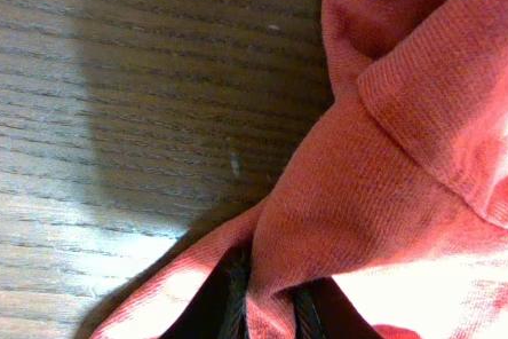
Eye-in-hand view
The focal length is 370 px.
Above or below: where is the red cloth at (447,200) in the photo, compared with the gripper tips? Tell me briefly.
The red cloth at (447,200) appears above the gripper tips in the photo.
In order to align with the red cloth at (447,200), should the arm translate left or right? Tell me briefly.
That's right.
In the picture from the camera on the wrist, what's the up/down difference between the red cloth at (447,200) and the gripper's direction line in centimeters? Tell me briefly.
It's 2.2 centimeters up.
